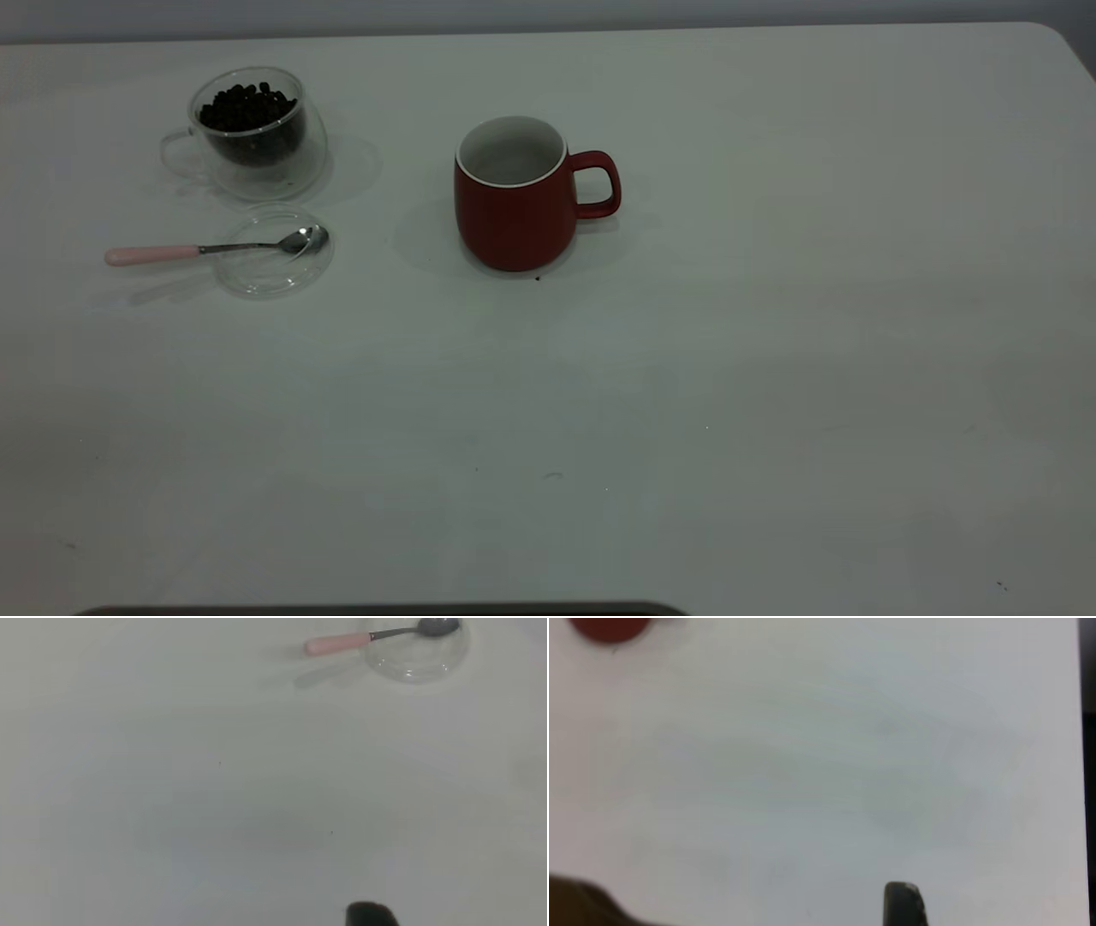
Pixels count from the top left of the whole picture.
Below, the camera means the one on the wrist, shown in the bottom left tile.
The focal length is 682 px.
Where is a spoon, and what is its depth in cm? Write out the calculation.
Position in the image: (340, 644)
Edge pixels: (307, 653), (459, 619)
Size in the image = sqrt((459 - 307)^2 + (653 - 619)^2) = 156 px
Actual size ≈ 13.1 cm
Depth = focal length * actual size / size in the image = 682 * 13.1 / 156 = 57.3 cm
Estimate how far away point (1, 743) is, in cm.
53.5
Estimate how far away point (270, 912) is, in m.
0.47
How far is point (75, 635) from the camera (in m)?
0.58
